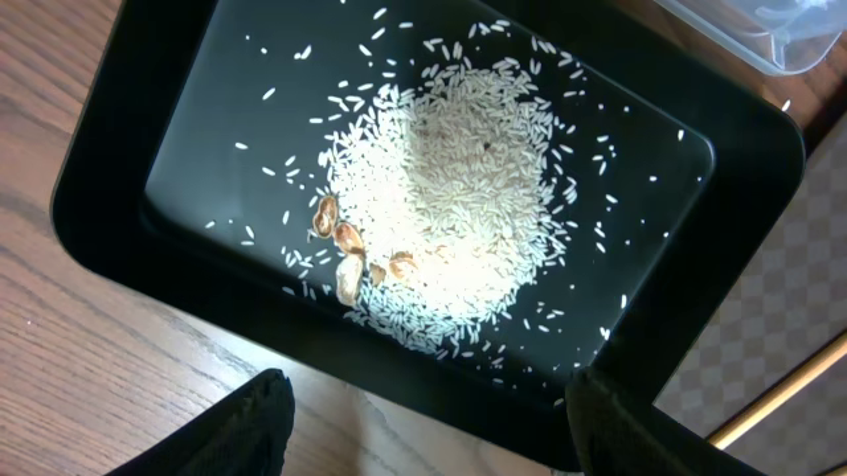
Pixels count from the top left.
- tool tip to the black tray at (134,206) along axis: 118 mm
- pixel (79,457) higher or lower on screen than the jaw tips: Lower
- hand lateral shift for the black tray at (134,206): Left 139 mm
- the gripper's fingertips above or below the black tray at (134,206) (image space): Below
